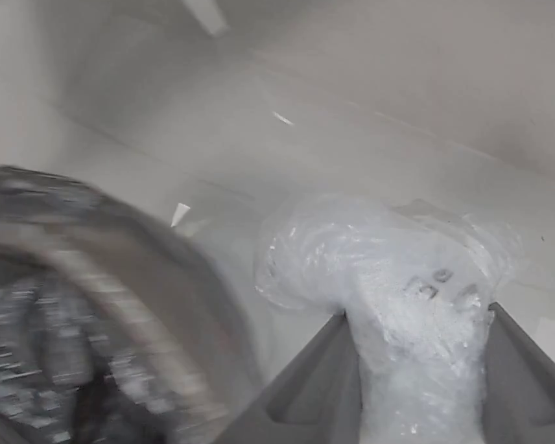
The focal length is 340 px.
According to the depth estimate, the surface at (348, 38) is 14.5 inches from the camera.
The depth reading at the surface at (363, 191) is 15.0 inches.
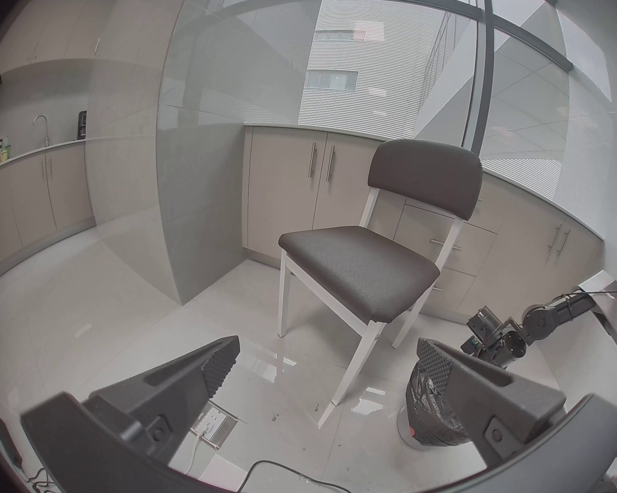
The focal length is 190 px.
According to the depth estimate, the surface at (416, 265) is 19.3 inches from the camera.
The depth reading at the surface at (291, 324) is 31.6 inches.
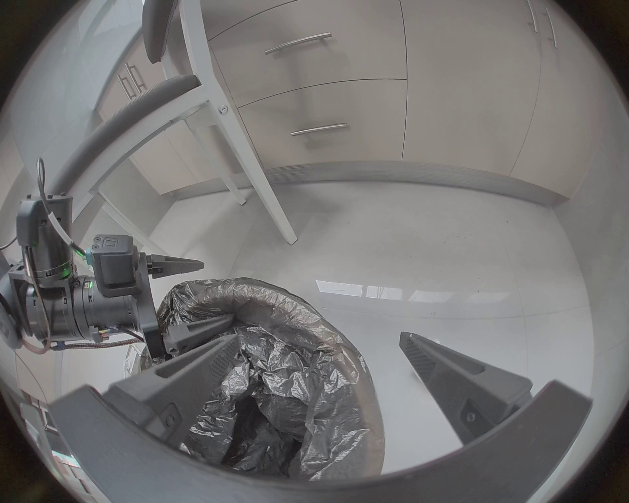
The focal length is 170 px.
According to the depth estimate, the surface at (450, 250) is 14.4 inches from the camera.
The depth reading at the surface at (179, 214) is 30.1 inches.
